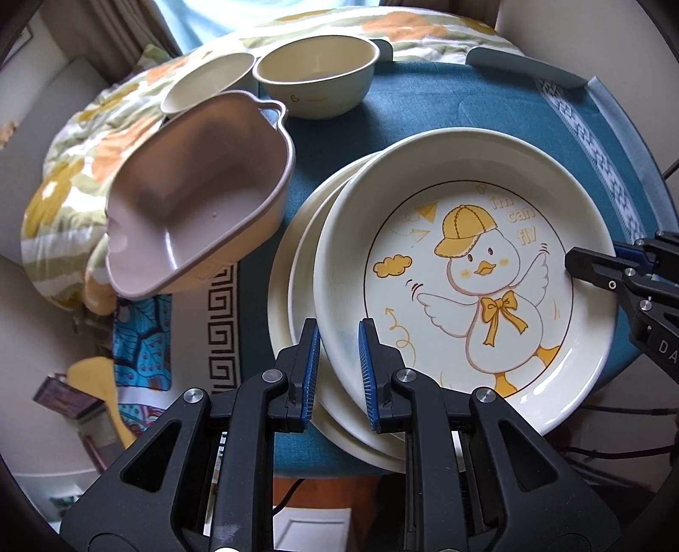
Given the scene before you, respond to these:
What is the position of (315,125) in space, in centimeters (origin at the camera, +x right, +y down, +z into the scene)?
(-2.2, -12.4, 21.4)

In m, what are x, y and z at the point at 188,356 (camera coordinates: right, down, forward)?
(-0.110, 0.069, 0.158)

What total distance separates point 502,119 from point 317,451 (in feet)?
1.081

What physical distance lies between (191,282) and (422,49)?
784 millimetres

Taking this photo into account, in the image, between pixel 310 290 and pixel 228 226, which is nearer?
pixel 310 290

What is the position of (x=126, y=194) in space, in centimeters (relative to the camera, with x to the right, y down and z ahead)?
(-17.4, -5.5, 15.5)

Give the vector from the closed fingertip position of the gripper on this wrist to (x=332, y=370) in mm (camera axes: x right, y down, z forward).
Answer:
(-3, 15, -19)

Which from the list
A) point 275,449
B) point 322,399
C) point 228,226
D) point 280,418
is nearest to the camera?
point 280,418

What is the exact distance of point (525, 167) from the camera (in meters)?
0.126

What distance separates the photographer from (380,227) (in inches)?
5.85

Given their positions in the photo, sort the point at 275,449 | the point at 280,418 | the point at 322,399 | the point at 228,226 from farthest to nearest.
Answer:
the point at 228,226 > the point at 275,449 > the point at 322,399 > the point at 280,418

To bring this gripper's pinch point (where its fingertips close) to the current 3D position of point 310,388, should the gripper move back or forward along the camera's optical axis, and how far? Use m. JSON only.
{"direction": "back", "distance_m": 0.051}

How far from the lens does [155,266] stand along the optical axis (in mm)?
158

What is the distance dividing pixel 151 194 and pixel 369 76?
0.706ft

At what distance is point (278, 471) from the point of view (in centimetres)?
12.4

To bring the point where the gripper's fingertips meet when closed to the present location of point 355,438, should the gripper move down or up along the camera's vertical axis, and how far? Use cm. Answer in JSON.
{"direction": "down", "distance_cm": 4.9}

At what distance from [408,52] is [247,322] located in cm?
74.3

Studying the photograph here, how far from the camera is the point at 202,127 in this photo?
0.176 metres

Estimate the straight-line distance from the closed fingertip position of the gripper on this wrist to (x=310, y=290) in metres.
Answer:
0.025

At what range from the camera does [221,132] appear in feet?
0.605

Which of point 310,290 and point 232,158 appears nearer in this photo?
point 310,290

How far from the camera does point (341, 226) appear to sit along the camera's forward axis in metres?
0.131

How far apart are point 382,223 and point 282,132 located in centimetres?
8.0

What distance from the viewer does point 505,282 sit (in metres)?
0.128

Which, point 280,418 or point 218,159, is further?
point 218,159

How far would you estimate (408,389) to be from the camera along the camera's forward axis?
0.072 metres

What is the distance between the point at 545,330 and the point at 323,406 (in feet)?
0.423
